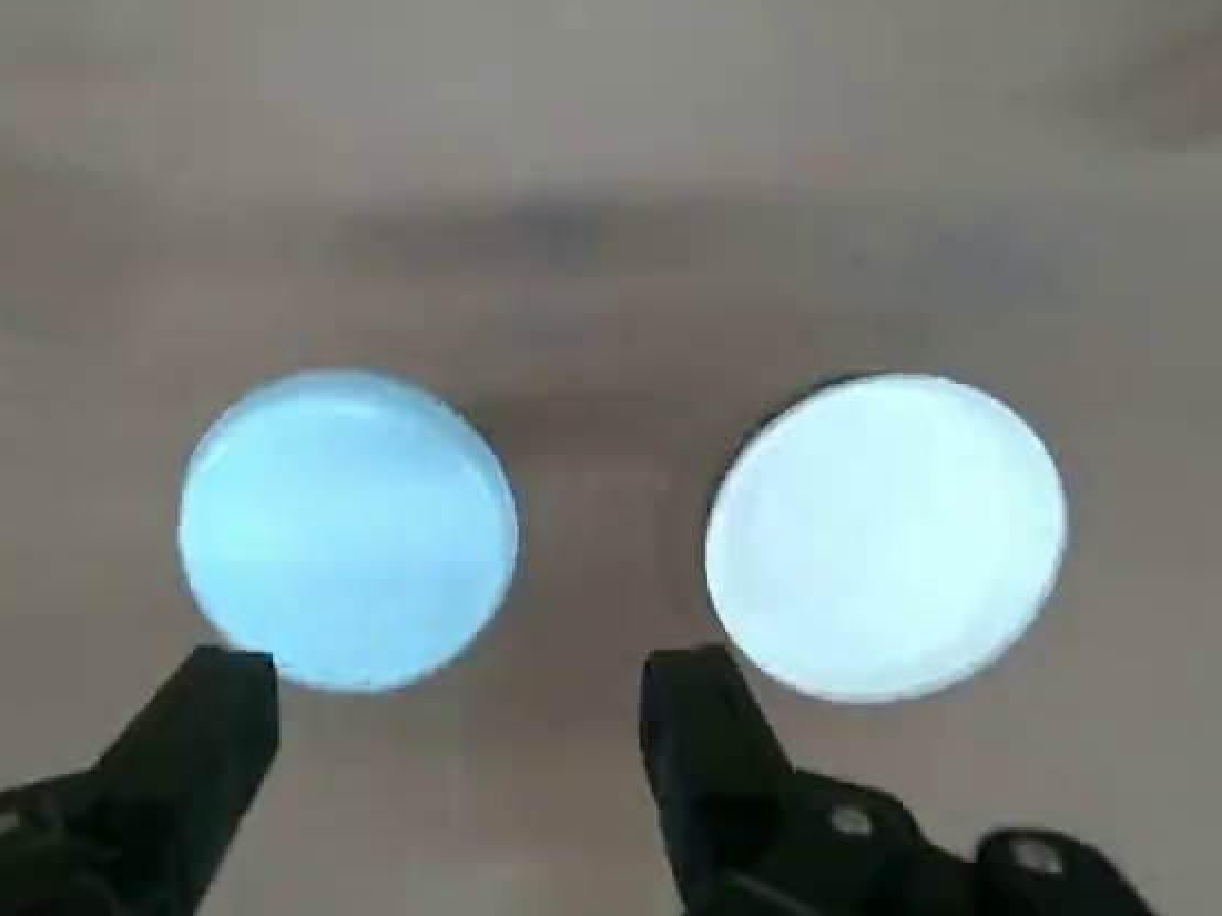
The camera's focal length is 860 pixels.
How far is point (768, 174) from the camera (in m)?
0.412
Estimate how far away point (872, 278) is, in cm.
42.5
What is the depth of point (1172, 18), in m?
0.391
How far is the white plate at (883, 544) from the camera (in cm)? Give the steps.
Real size ≈ 18.9 cm
Edge pixels: (706, 538), (1065, 538)
Apparent size = 1065 - 706 = 359 px
Depth = focal length * real size / apparent size = 860 * 18.9 / 359 = 45.3 cm
